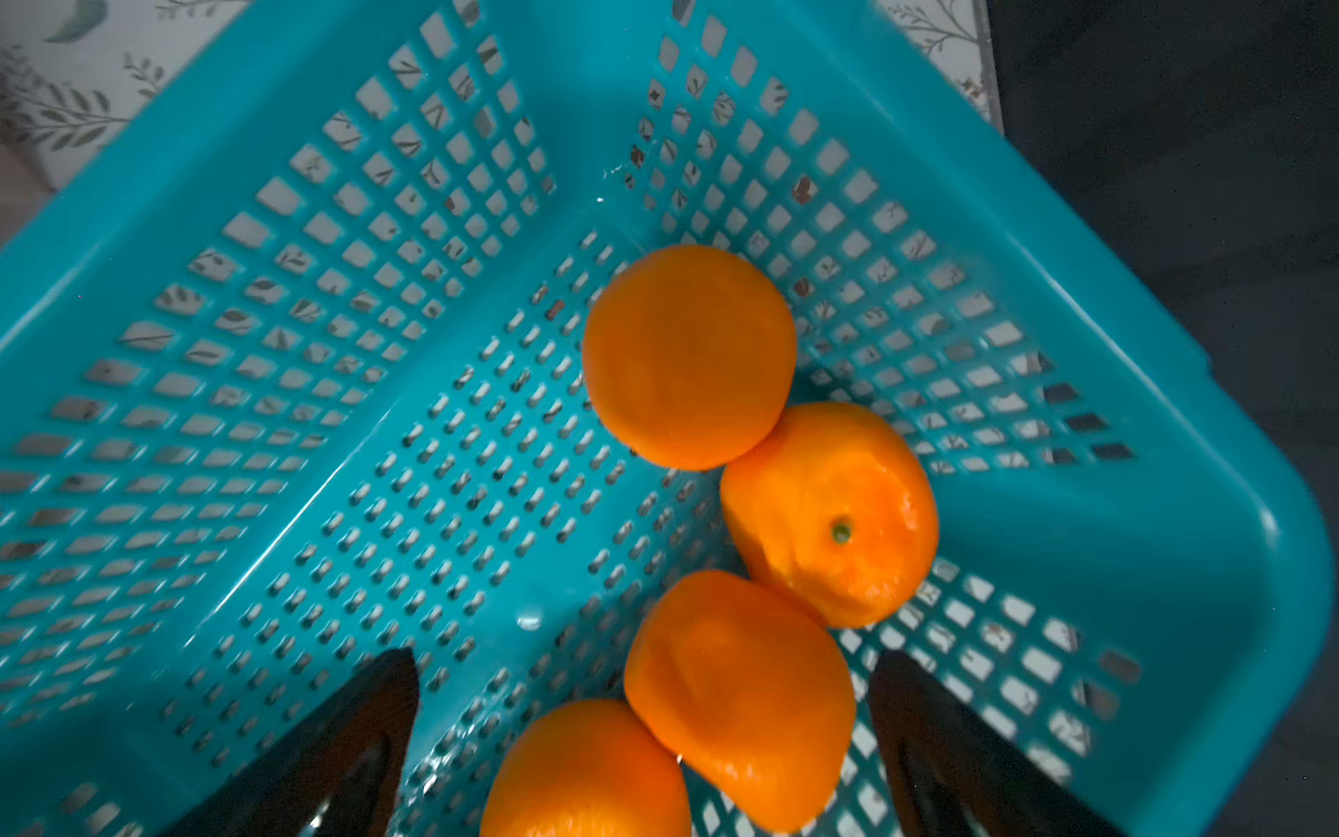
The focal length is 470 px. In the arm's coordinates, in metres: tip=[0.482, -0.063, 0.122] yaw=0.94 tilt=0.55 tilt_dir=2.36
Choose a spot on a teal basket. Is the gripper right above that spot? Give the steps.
Teal basket: pixel (290, 361)
Going straight down, the gripper lands at: (629, 562)
Error right in the picture ≈ -0.103 m
Error up in the picture ≈ 0.067 m
Picture right, in the arm's axes = (cos(yaw), sin(yaw)) = (cos(0.94), sin(0.94)) = (0.590, 0.808)
Picture up, in the arm's axes = (-sin(yaw), cos(yaw)) = (-0.808, 0.590)
Move = error right × picture right + error up × picture up = -0.103 × (0.590, 0.808) + 0.067 × (-0.808, 0.590) = (-0.115, -0.044) m
New position = tip + move = (0.482, -0.063) + (-0.115, -0.044) = (0.367, -0.107) m
Distance to move = √((-0.115)² + (-0.044)²) = 0.123 m
Lined up (within 0.02 m)? 0.123 ≥ 0.02, so no
